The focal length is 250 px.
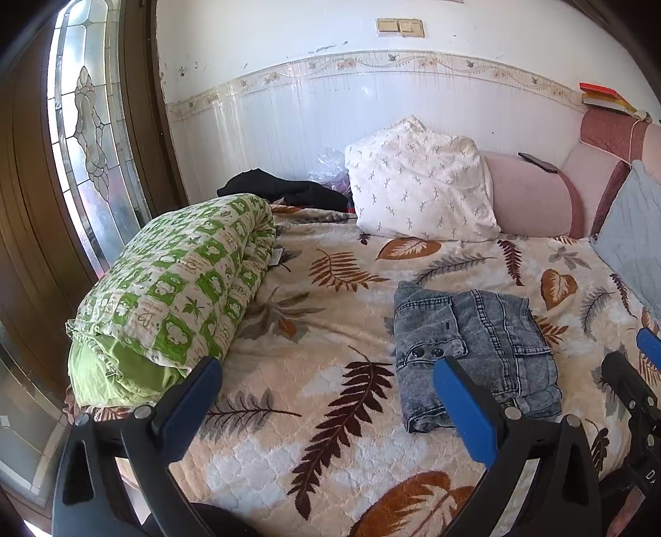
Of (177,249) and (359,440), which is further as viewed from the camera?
(177,249)

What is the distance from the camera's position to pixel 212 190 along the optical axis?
105.1 cm

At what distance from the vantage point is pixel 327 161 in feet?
2.550

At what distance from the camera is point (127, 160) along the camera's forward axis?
665mm

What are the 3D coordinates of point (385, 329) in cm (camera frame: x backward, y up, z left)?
(-36.1, -6.5, -8.7)

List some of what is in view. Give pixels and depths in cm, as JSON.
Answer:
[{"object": "green quilt", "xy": [173, 289], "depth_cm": 23.8}, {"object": "white pillow", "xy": [417, 190], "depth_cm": 53.5}]

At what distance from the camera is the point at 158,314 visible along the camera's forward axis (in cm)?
21.2

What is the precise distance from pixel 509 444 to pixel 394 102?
3.154ft

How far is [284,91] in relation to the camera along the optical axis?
743mm

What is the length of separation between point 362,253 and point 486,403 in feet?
1.613

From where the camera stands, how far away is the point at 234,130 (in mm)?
866

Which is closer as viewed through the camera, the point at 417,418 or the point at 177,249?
the point at 417,418

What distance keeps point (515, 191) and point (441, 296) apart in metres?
0.526

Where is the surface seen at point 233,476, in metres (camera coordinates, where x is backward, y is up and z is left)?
(-0.199, -0.203, 0.098)

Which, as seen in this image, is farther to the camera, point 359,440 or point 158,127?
point 158,127

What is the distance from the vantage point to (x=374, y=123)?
2.500 ft

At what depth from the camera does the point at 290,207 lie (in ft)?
2.140

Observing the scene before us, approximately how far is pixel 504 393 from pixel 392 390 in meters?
0.133
